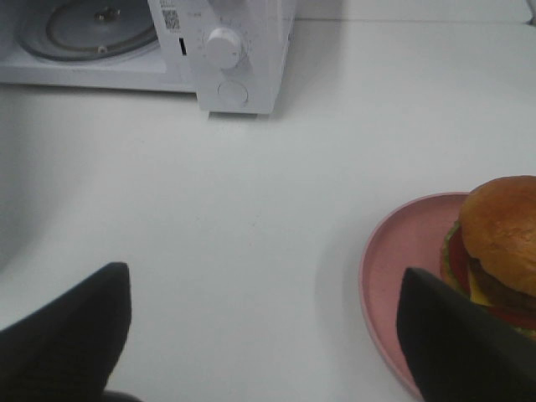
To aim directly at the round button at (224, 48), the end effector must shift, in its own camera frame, up.
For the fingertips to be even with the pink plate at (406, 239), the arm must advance 23 centimeters.
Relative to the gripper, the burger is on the right.
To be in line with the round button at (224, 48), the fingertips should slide 4 centimeters left.
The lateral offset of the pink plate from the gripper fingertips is 13 centimeters right.
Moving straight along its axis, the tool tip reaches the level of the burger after 13 centimeters.
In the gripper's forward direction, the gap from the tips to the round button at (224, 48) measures 35 centimeters.
